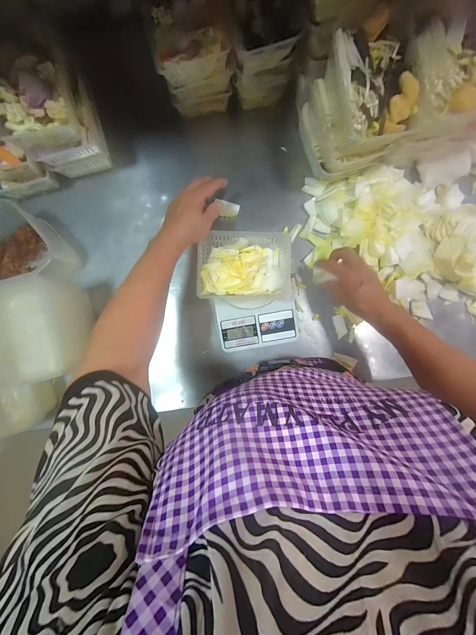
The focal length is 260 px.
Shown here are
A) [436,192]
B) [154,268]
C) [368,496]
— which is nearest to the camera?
[368,496]

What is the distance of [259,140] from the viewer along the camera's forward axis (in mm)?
586

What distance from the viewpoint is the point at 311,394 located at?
0.243m

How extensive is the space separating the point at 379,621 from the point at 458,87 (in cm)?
57.5

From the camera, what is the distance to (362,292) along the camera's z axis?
41.8cm

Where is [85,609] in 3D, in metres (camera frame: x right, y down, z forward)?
(-0.076, 0.144, 0.127)

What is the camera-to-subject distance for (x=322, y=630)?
4.70 inches

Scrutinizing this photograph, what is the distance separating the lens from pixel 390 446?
195 millimetres

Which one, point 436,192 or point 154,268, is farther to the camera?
point 436,192

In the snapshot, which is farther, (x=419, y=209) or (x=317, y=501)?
(x=419, y=209)

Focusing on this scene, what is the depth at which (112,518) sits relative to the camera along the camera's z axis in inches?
6.55

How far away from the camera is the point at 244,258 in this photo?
1.467ft

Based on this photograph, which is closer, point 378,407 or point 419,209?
point 378,407

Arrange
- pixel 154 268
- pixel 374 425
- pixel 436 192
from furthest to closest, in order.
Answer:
pixel 436 192 → pixel 154 268 → pixel 374 425

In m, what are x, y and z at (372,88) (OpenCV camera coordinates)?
(0.189, -0.322, 0.362)

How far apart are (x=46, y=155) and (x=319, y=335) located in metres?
0.585

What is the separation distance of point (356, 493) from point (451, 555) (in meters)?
0.050

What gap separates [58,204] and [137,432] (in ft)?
1.718

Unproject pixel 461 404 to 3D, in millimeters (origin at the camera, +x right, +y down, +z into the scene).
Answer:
(287, 112, 330)

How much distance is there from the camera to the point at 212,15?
37.2 cm

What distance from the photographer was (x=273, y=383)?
258 millimetres

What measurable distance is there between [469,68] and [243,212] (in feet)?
1.259

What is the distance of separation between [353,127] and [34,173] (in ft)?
1.791
